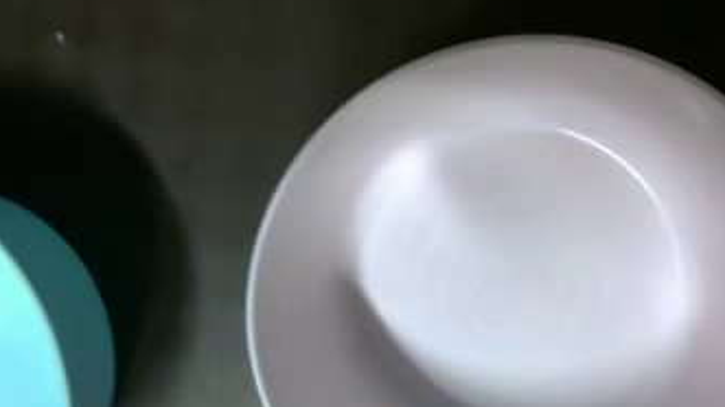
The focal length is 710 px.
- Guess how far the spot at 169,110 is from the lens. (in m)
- 0.204 m
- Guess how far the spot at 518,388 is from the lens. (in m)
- 0.192 m
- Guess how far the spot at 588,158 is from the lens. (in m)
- 0.182 m
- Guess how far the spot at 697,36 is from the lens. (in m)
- 0.182 m
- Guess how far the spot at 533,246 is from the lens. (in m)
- 0.188 m
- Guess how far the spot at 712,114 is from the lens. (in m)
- 0.143 m
